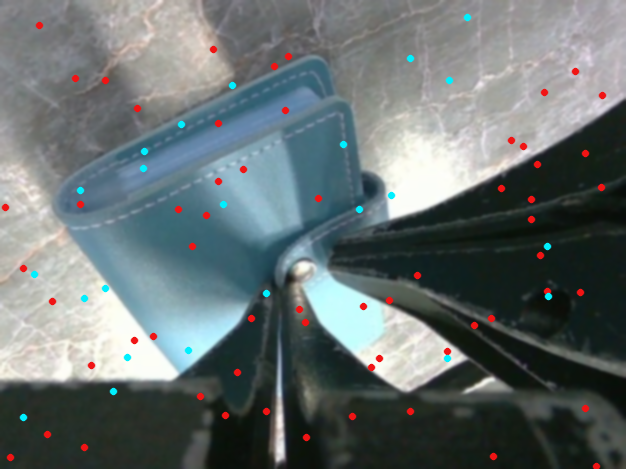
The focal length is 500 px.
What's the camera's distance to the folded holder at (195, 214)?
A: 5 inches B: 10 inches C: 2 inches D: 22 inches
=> A: 5 inches
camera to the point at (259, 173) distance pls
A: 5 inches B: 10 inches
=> A: 5 inches
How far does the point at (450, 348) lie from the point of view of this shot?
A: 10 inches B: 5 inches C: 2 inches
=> A: 10 inches
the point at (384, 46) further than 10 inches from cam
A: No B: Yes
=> A: No
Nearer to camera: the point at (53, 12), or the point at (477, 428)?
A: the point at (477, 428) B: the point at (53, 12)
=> A: the point at (477, 428)
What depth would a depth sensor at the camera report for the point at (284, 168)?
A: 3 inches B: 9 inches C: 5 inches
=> C: 5 inches
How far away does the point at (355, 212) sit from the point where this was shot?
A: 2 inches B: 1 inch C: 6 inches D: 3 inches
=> C: 6 inches
